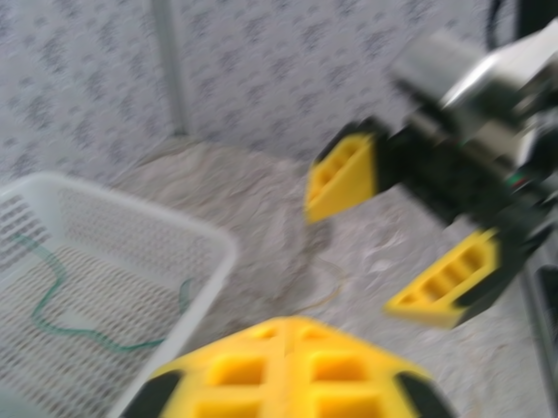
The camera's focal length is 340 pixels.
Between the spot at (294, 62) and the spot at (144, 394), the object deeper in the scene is the spot at (294, 62).
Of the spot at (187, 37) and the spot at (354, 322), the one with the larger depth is the spot at (187, 37).
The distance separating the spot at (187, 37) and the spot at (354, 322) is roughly 63.8cm.
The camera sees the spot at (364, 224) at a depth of 57.5cm.
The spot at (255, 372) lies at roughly 7.2cm from the camera.
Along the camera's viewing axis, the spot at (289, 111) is 73.2cm out.
